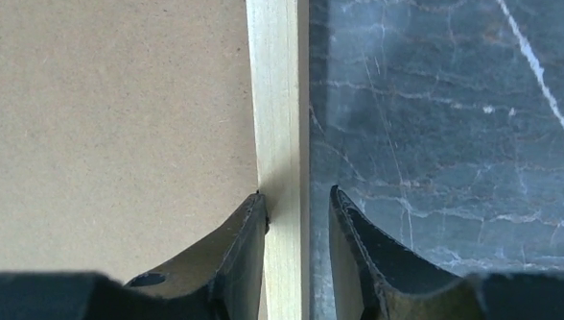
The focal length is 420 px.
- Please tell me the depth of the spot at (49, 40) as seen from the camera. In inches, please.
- about 6.1 inches
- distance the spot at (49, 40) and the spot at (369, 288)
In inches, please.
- about 5.8 inches
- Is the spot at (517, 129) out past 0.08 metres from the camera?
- yes
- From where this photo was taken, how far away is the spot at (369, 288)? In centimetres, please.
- about 6.9 centimetres
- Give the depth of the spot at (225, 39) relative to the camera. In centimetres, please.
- about 14.0 centimetres
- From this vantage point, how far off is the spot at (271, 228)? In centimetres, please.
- about 15.9 centimetres
